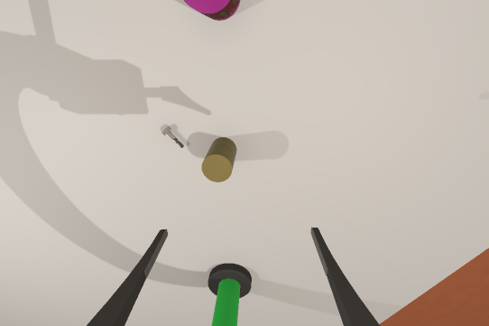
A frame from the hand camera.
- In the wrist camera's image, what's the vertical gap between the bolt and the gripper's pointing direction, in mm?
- In the wrist view, the vertical jog that puts the tool tip in line with the bolt is 13 mm up.
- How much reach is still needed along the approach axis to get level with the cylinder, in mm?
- Moving straight along its axis, the tool tip reaches the level of the cylinder after 157 mm.
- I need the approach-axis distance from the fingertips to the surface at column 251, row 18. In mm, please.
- The along-axis distance from the fingertips to the surface at column 251, row 18 works out to 214 mm.
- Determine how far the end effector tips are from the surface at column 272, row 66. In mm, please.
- The gap between the jaw tips and the surface at column 272, row 66 is about 244 mm.
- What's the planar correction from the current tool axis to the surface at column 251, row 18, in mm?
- The horizontal and vertical correction to target the surface at column 251, row 18 is 9 mm to the right and 159 mm up.
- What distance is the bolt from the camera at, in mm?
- The z-distance from the camera to the bolt is 369 mm.
